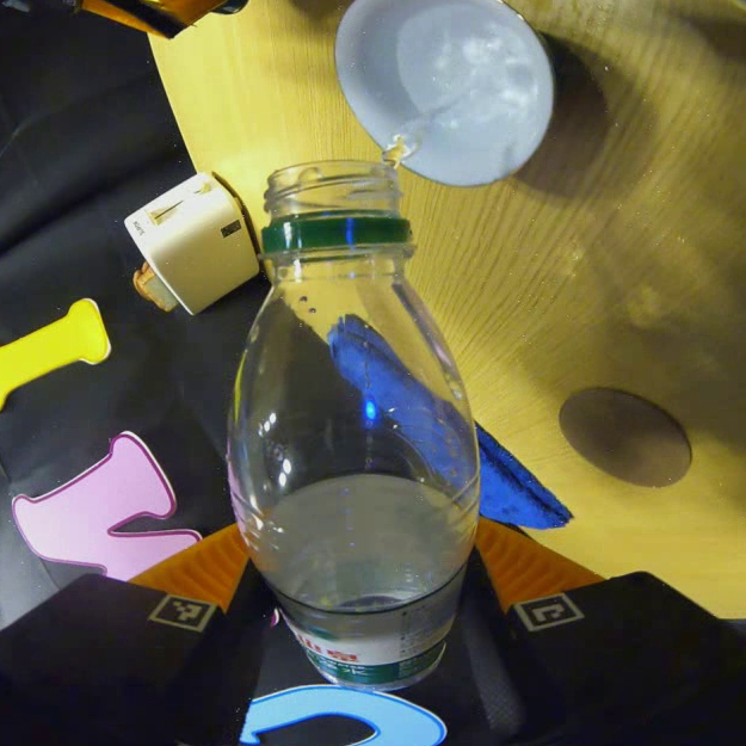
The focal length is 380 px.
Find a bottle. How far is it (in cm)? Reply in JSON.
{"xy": [352, 436], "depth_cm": 7.3}
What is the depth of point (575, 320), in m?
0.16
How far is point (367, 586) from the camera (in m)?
0.07
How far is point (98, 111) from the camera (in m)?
0.40
